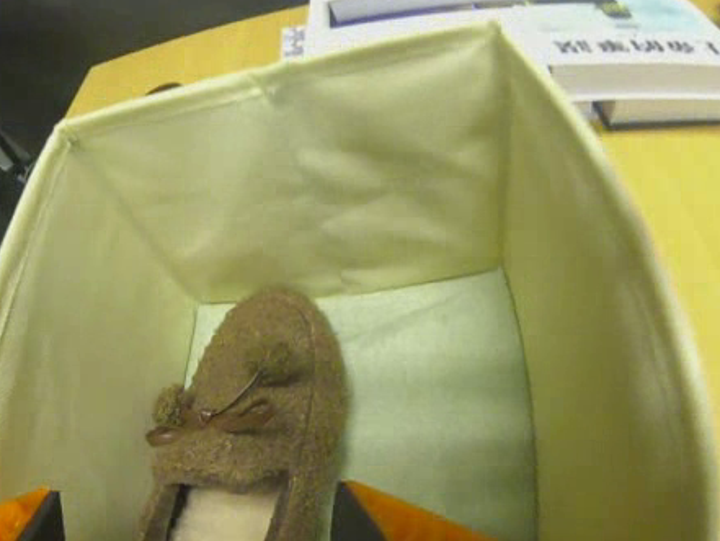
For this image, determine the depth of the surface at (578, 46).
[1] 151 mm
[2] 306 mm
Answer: [2] 306 mm
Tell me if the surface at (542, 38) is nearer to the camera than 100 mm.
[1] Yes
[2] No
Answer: [2] No
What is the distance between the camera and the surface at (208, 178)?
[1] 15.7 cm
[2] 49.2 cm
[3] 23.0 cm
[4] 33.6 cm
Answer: [3] 23.0 cm
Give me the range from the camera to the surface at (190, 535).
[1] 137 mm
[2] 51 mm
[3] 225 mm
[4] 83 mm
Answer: [3] 225 mm
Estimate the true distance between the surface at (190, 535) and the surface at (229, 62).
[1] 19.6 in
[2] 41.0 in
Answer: [1] 19.6 in
